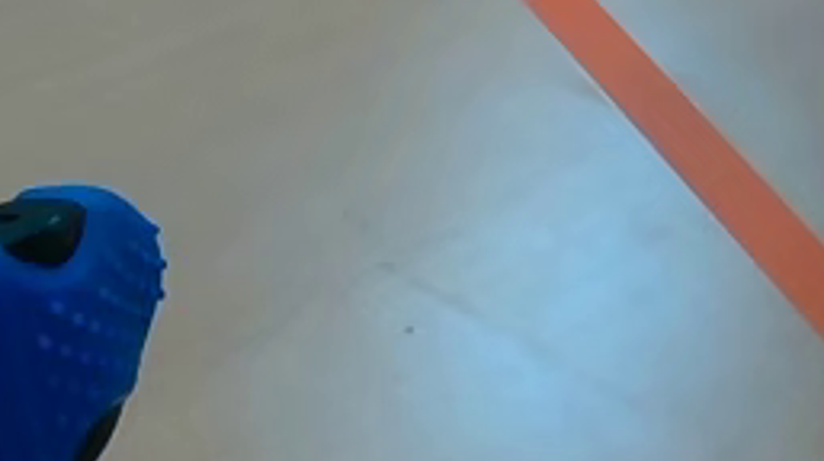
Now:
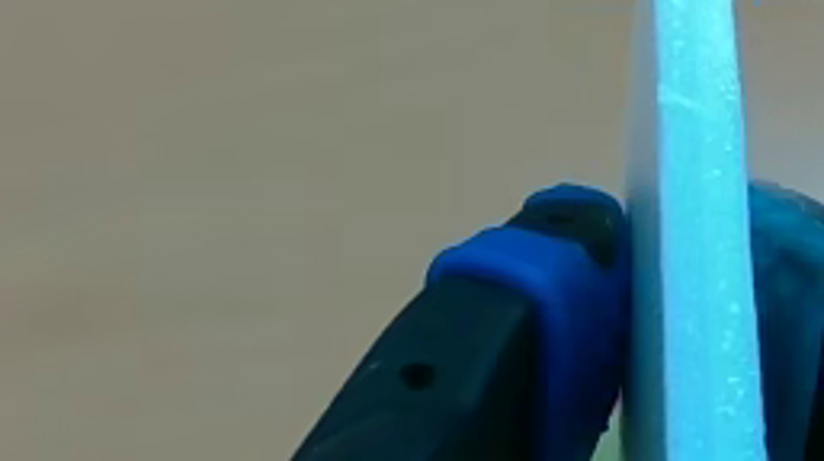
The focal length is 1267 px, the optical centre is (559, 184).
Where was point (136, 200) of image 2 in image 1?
out of view
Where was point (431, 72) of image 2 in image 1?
out of view
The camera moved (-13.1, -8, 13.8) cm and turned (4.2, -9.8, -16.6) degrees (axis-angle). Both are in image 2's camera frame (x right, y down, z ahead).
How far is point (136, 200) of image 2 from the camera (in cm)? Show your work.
In image 1: out of view, so can't triangulate
Depth: about 27.8 cm
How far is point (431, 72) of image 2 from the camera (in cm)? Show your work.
In image 1: out of view, so can't triangulate
Depth: about 30.6 cm
